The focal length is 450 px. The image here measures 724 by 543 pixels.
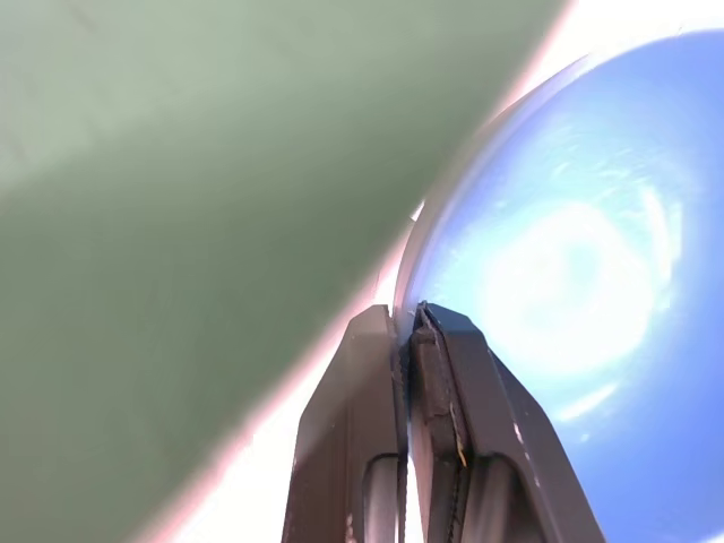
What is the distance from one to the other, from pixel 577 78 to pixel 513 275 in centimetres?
5.4

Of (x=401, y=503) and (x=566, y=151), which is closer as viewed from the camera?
(x=401, y=503)

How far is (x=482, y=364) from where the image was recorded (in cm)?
7.2

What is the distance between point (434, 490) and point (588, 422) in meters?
0.11

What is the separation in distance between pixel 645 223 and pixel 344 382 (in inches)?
4.68

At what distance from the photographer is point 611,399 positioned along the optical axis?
0.15 meters

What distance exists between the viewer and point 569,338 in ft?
0.46

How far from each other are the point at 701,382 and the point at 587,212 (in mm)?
71

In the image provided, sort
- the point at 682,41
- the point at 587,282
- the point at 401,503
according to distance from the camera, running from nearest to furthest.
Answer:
1. the point at 401,503
2. the point at 682,41
3. the point at 587,282

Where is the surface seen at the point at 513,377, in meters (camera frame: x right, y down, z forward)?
(0.026, 0.017, 0.073)

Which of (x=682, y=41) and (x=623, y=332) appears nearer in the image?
(x=682, y=41)

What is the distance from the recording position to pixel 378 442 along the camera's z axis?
60 mm

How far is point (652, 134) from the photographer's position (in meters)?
0.12

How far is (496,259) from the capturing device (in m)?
0.13

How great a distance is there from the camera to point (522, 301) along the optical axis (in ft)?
0.44

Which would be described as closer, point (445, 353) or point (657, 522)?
point (445, 353)

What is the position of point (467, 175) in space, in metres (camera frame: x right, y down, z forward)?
(0.030, -0.025, 0.119)

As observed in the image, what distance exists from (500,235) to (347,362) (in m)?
0.07

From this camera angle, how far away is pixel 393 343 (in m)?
0.08

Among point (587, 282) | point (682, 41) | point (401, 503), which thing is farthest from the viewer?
point (587, 282)

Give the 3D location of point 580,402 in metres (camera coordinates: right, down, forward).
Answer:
(0.075, 0.044, 0.148)

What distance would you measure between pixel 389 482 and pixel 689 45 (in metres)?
0.11

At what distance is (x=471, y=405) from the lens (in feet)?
0.21
